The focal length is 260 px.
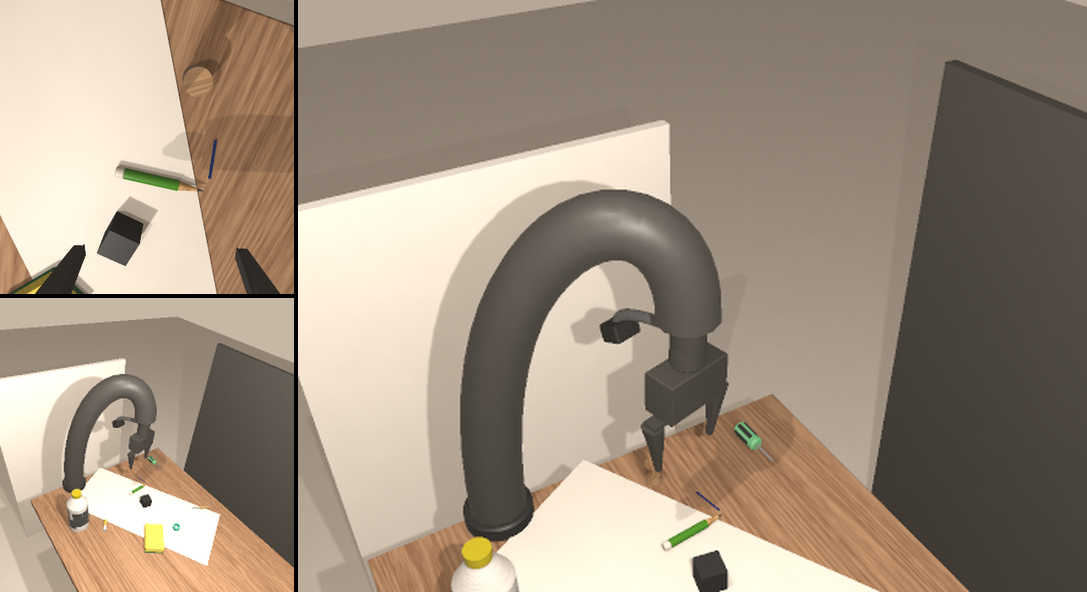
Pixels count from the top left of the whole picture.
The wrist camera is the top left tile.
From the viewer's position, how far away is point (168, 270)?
0.315 meters

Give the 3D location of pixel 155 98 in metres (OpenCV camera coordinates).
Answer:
(0.008, -0.046, 0.243)

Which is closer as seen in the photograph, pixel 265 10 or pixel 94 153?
pixel 94 153

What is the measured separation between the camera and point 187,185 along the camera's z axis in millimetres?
264

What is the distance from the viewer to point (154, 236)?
299mm

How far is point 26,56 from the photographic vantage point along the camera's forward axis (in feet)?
0.796

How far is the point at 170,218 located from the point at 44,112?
0.172 metres

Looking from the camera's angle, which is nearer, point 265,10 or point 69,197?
point 69,197

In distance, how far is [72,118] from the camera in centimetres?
25.9

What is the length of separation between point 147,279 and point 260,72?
27.2 cm

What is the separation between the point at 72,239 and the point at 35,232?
4.3cm

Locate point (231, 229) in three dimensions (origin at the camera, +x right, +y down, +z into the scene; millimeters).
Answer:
(96, 93, 288)

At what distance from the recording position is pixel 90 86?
0.246 metres

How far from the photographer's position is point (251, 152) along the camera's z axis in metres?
0.254

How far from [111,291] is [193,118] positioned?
0.247 meters

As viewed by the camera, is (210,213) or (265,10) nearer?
(210,213)

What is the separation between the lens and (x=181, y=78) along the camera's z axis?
236 millimetres

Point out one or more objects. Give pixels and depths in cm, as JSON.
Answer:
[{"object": "marker", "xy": [153, 180], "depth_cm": 26.1}, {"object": "cylinder", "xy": [197, 80], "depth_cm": 20.4}, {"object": "block", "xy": [121, 239], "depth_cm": 26.3}]
